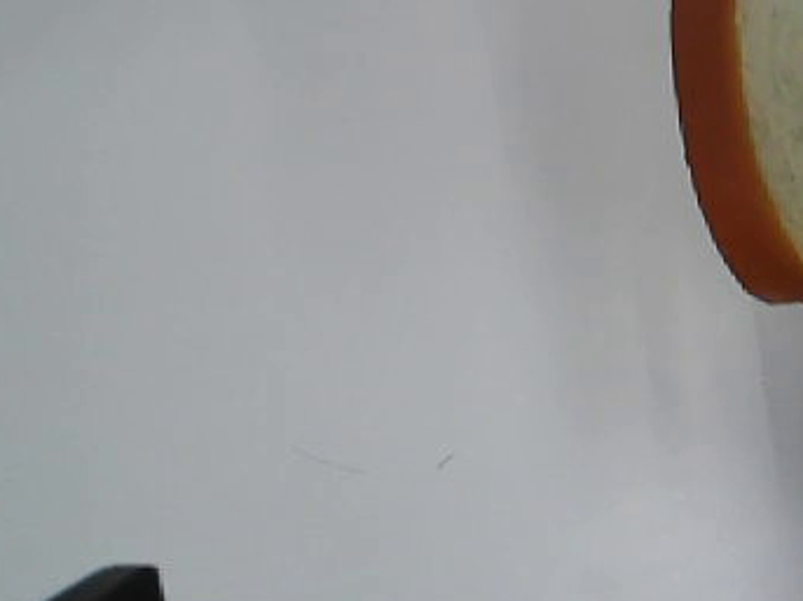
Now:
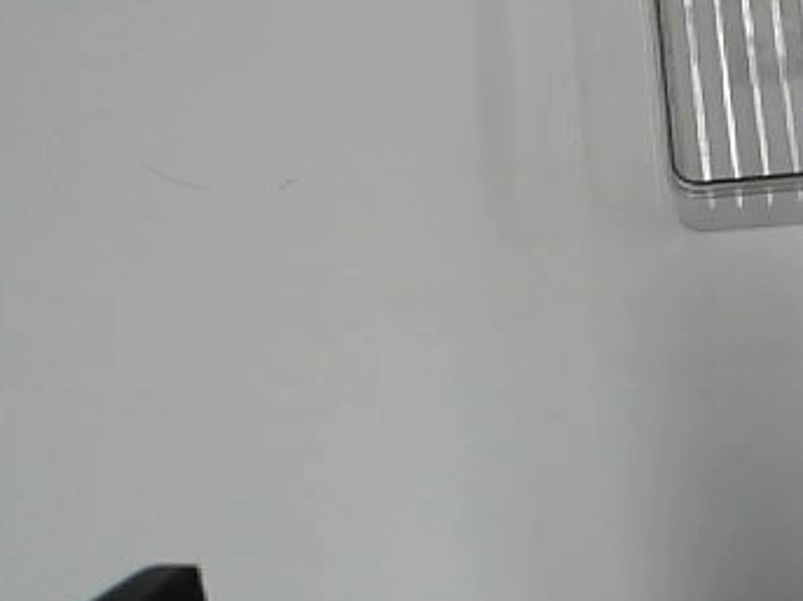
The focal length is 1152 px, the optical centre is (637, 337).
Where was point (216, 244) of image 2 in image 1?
[386, 545]
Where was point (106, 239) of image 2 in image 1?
[272, 546]
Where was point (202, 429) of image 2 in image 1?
out of view
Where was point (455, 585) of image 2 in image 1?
out of view
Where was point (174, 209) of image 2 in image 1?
[335, 508]
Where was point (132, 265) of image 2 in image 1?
[303, 573]
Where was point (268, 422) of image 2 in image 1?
out of view
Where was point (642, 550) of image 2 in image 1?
out of view
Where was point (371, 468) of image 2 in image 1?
out of view
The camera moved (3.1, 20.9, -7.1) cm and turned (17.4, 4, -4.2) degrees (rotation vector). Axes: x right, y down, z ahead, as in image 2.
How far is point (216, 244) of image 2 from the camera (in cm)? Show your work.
In image 1: (386, 545)
Lens distortion: small
Corrected for the turn = (386, 545) rotated by (-17.4, -4, 4.2) degrees = (237, 923)
Parallax in y = 923 − 244 = 679 px
Pixels from centre = 923 − 337 = 586 px
Depth = (focal length × move down − pixels from centre × move ahead) ÷ parallax = (1152 × 20.9 − 586 × (-7.1)) ÷ 679 = (24076.8 − (-4160.6)) ÷ 679 = 28237.4 ÷ 679 = 41.6 cm
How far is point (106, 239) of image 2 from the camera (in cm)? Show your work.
In image 1: (272, 546)
Lens distortion: small
Corrected for the turn = (272, 546) rotated by (-17.4, -4, 4.2) degrees = (105, 917)
Parallax in y = 917 − 239 = 678 px
Pixels from centre = 917 − 337 = 580 px
Depth = (focal length × move down − pixels from centre × move ahead) ÷ parallax = (1152 × 20.9 − 580 × (-7.1)) ÷ 678 = (24076.8 − (-4118)) ÷ 678 = 28194.8 ÷ 678 = 41.6 cm
